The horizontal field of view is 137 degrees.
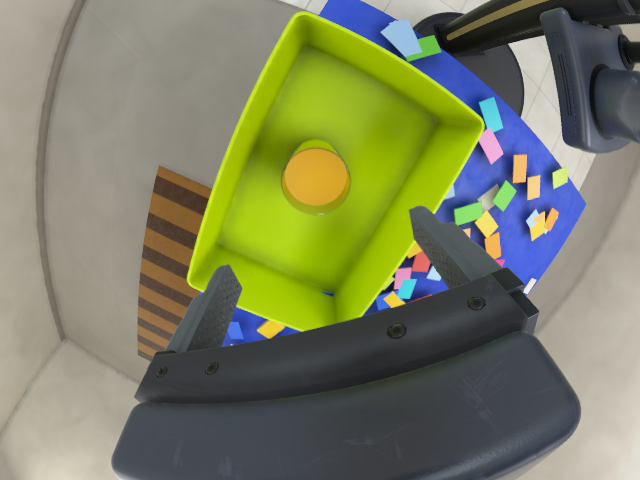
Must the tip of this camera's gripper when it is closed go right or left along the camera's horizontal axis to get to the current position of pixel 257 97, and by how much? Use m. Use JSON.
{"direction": "left", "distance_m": 0.076}

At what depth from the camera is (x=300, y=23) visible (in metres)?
0.255

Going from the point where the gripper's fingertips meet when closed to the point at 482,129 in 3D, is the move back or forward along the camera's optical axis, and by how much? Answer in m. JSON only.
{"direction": "forward", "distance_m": 0.132}

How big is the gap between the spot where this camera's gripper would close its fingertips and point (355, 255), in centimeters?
38.3

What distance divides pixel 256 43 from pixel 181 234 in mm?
1008

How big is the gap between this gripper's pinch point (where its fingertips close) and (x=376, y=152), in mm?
343

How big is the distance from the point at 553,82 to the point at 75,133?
2746 mm

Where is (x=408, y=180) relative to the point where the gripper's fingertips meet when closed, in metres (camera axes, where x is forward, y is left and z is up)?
(0.292, -0.157, 0.112)

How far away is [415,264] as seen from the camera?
1.714 ft

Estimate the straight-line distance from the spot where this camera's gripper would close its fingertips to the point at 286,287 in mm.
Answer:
366

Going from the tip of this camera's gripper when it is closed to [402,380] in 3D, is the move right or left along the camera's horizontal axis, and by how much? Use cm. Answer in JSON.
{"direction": "right", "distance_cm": 1.6}

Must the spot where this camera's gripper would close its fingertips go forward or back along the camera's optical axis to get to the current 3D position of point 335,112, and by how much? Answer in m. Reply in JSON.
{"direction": "forward", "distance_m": 0.257}

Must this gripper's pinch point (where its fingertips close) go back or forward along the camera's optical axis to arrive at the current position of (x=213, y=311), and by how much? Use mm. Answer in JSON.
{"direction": "back", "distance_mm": 31}

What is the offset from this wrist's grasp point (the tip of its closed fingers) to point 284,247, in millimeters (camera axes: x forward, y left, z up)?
(366, 69, -8)

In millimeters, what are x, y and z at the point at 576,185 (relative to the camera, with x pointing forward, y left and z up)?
(1168, -1702, 362)

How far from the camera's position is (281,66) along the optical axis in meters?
0.310

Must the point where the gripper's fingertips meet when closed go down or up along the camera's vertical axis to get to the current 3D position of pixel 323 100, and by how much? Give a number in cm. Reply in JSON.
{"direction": "up", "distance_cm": 23.9}

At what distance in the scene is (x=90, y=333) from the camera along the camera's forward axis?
1.698 metres

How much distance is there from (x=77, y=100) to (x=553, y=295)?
357.6 centimetres

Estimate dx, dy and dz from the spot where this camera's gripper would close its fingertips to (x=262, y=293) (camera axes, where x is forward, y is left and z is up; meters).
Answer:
(0.301, 0.101, -0.087)
